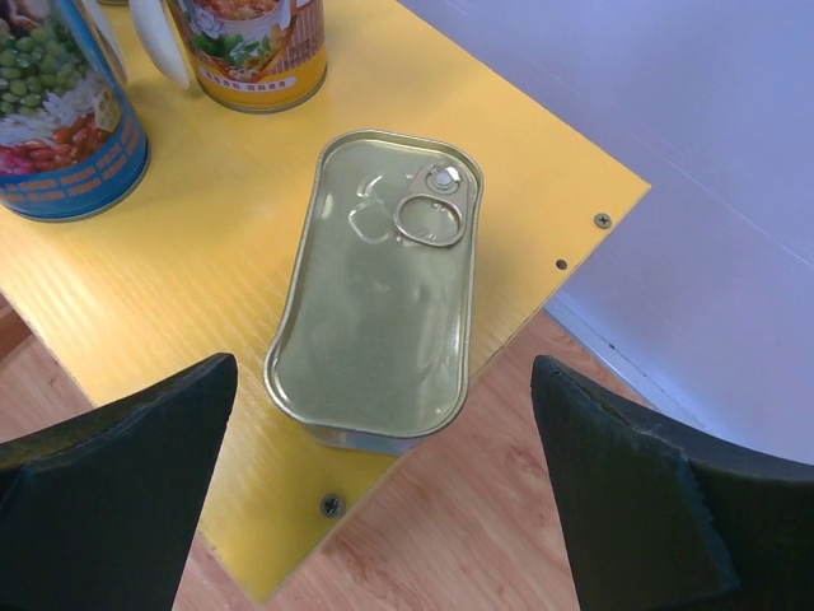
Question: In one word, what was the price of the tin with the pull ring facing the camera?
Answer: Unknown

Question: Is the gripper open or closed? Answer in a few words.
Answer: It is open.

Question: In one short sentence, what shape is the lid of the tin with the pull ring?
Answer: The lid is a rectangle with rounded corners.

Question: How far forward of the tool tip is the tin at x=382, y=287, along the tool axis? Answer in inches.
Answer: approx. 0.7 inches

